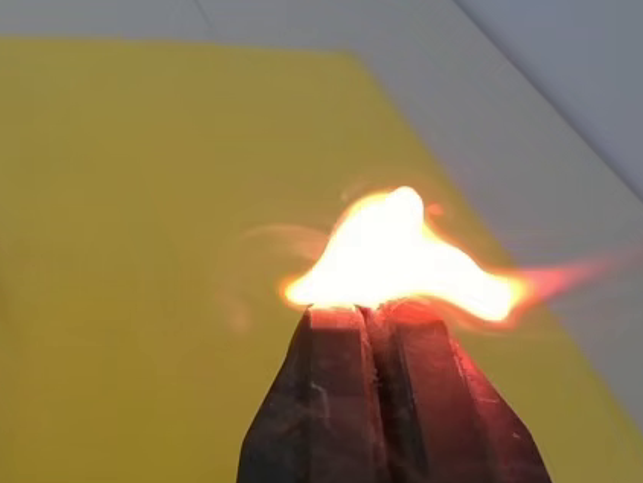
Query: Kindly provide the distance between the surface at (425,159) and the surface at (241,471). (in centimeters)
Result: My estimate is 39.4 cm.
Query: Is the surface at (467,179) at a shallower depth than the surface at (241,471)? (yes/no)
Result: No
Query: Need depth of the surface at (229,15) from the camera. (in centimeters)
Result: It's 49.0 cm away.
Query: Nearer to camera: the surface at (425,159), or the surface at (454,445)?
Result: Going with the surface at (454,445).
